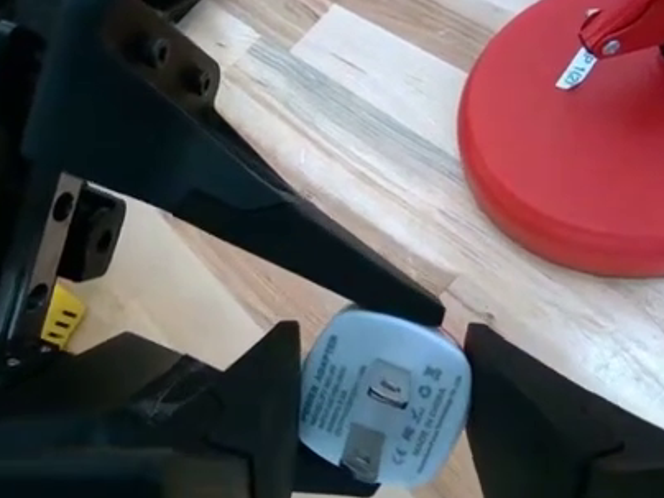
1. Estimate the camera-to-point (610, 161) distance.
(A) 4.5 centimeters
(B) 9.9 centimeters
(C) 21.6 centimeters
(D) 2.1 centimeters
C
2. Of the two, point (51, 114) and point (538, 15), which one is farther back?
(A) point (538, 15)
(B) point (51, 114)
A
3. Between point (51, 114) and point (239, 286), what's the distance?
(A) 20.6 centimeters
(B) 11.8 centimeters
A
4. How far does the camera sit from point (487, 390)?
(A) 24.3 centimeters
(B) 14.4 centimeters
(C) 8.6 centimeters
C
